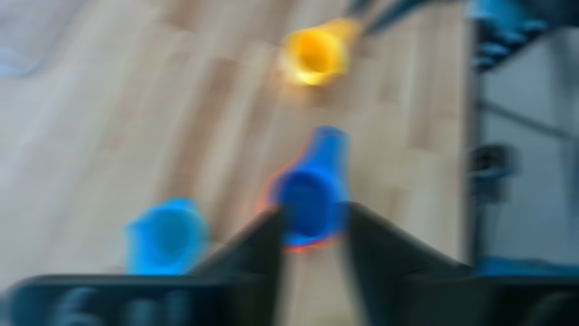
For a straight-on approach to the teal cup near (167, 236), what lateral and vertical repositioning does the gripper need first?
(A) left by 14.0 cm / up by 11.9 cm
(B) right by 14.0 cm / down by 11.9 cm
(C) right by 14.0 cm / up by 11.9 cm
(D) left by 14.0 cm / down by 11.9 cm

D

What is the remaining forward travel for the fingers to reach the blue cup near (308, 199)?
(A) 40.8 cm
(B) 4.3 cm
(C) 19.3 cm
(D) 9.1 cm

C

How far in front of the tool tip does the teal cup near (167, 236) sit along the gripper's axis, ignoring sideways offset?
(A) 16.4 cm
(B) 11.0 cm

A

